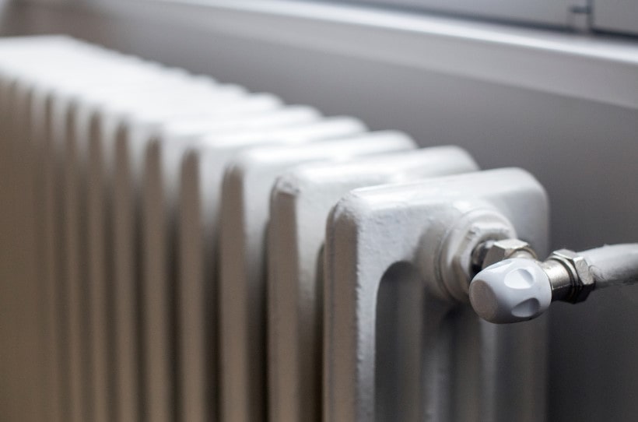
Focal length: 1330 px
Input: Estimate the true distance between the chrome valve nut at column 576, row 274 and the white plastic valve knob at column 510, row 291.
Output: It's about 6.6 cm.
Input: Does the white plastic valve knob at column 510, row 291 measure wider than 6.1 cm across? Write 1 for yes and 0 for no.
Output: 0
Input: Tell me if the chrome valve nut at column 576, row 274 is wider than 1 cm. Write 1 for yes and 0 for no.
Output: 1
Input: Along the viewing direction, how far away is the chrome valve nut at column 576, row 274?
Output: About 72.5 cm.
